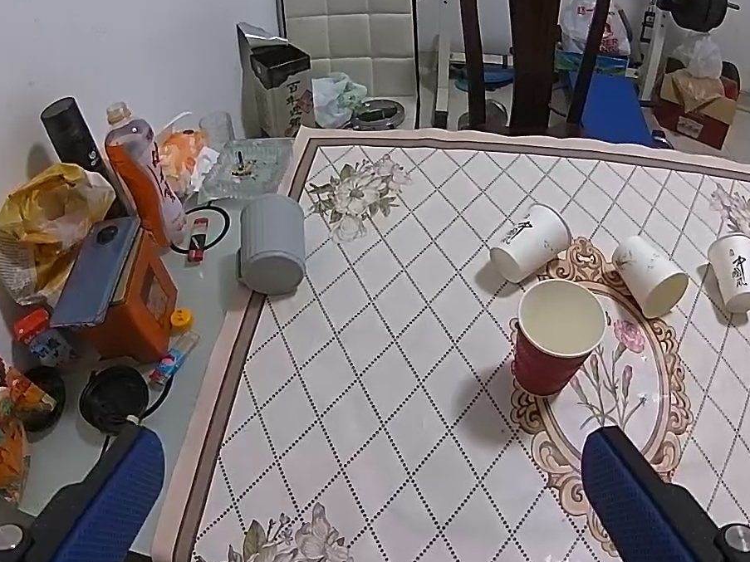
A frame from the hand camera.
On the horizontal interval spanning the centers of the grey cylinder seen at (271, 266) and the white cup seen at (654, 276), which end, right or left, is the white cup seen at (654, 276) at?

Right

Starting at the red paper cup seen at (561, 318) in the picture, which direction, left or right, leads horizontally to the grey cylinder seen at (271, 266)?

Left

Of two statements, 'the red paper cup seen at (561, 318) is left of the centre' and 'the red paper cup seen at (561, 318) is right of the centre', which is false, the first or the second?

The first

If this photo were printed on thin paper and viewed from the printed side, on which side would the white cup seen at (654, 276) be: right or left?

Right

